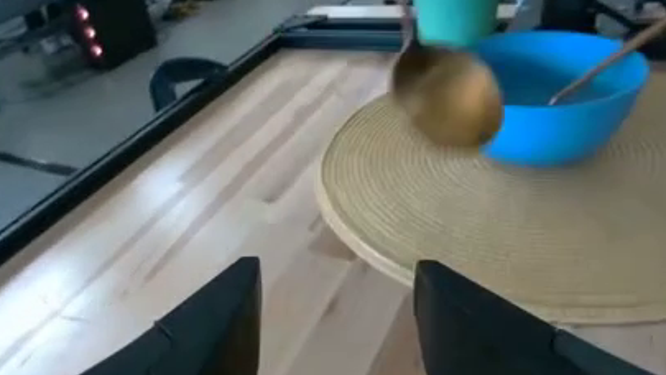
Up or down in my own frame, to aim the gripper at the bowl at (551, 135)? Down
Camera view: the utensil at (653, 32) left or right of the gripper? Right
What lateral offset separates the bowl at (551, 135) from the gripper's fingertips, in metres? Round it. Right 0.18 m
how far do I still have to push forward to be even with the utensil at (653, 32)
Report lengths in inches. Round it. 14 in
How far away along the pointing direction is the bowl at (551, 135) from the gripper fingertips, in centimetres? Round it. 30 cm
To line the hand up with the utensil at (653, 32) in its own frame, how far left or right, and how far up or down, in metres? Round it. Right 0.27 m; up 0.04 m
